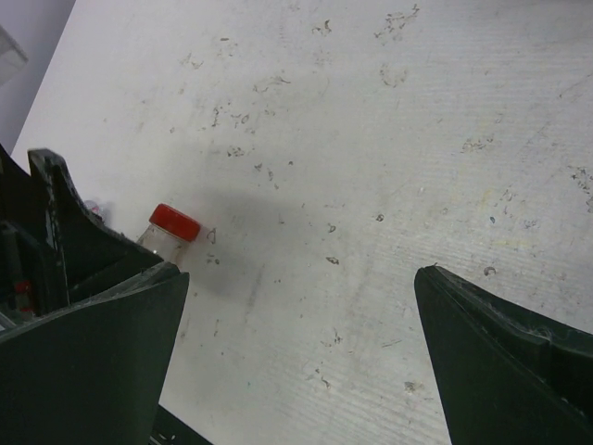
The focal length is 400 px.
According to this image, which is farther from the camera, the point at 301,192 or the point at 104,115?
the point at 104,115

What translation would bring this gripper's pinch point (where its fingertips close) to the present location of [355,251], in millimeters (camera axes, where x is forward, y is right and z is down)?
(129, 40, 2)

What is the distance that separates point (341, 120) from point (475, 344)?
24.4 cm

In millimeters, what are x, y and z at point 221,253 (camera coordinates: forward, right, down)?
(343, -63, 26)

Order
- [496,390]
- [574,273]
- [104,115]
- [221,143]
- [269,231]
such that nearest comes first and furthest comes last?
[496,390] < [574,273] < [269,231] < [221,143] < [104,115]

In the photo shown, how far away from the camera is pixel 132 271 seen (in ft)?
0.88

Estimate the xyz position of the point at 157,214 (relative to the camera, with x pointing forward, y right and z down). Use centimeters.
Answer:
(35.1, -12.0, -0.7)

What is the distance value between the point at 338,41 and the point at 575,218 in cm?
22.8

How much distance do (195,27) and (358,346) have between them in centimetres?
39.0

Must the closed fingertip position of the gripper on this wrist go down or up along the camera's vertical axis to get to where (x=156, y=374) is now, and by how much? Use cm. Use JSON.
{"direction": "down", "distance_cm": 2.8}

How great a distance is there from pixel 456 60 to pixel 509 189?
103mm

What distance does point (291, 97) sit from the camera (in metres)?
0.35

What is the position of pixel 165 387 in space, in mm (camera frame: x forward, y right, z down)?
(338, -109, 137)

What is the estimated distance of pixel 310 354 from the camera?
27.6 centimetres

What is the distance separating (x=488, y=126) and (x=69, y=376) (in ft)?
0.84

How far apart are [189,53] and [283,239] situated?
10.43 inches

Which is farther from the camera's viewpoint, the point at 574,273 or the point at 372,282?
the point at 372,282

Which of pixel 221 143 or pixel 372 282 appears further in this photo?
pixel 221 143

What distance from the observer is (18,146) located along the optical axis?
624 millimetres

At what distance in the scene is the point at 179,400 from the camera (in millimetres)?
327

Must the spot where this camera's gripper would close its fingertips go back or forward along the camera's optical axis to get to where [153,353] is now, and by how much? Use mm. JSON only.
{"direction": "back", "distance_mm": 28}

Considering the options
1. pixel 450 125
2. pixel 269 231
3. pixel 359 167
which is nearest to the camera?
pixel 450 125

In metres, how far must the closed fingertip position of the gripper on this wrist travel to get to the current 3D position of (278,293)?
0.16

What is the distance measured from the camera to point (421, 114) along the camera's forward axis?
0.28m

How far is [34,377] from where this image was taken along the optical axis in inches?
2.71

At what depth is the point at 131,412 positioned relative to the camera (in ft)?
0.35

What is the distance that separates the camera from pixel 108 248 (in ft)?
0.81
